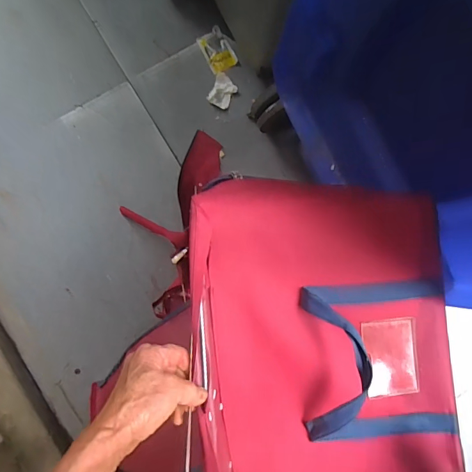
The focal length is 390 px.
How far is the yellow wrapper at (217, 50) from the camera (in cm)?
106.2
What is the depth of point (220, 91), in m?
1.048
